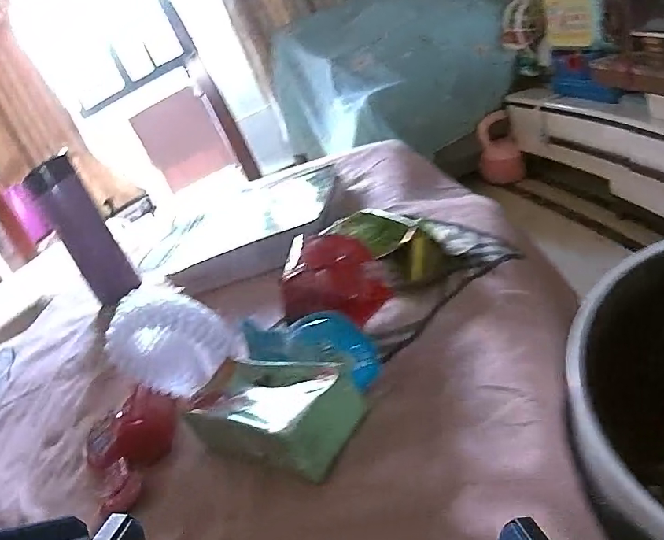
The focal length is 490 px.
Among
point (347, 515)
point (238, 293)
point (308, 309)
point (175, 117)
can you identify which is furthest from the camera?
point (175, 117)

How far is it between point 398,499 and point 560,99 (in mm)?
1443

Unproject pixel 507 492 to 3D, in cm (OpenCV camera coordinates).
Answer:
(6.5, 7.7, 15.3)

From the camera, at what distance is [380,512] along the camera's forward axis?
17.3cm

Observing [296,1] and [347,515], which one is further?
[296,1]

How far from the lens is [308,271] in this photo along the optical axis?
275 mm

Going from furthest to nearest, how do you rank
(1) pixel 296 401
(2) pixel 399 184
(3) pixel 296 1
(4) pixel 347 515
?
(3) pixel 296 1
(2) pixel 399 184
(1) pixel 296 401
(4) pixel 347 515

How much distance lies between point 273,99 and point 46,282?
133.1 centimetres

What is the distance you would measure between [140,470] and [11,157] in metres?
3.795

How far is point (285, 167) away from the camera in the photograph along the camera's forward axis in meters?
2.542

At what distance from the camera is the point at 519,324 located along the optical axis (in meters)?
0.235

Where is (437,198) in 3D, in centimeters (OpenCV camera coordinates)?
(10.1, -7.2, 46.2)

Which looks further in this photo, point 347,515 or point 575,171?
point 575,171

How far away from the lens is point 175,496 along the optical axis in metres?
0.224

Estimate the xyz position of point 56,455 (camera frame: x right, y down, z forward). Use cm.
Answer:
(-21.3, 13.1, 30.8)

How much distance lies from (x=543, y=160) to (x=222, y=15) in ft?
5.461

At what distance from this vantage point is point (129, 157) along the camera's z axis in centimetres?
349.8

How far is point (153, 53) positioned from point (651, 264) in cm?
392.4

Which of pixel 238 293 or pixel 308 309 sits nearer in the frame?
pixel 308 309

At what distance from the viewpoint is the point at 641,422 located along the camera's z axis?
0.224 meters

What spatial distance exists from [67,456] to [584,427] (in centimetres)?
33.5

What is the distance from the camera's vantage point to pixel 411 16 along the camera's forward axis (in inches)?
64.16

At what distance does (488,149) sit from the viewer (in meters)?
1.600
